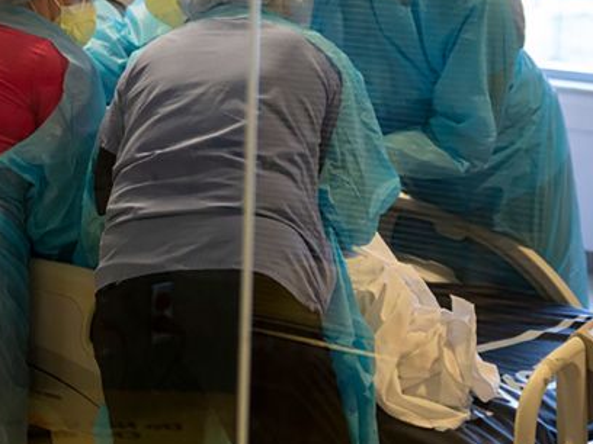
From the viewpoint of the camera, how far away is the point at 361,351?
2338 millimetres

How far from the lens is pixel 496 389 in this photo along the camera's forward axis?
221cm

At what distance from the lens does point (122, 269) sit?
246 centimetres

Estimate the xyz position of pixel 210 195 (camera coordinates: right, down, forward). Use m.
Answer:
(-0.12, -0.04, 2.40)

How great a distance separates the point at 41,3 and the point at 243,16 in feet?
1.13

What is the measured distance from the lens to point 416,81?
236 centimetres

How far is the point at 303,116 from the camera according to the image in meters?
2.37

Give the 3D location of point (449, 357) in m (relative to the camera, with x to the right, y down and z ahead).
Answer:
(0.20, 0.17, 2.26)

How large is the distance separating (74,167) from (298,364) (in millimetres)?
442

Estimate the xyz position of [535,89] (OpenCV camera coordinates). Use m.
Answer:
(0.32, -0.18, 2.34)

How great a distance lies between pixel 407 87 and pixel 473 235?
227mm

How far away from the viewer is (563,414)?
2.18 meters

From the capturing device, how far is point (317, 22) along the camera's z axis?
2.38m

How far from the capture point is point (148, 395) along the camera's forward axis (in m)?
2.57

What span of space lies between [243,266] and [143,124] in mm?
255

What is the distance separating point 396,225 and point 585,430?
0.39 metres

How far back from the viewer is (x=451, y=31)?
7.74ft

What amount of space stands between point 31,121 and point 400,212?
1.84 feet
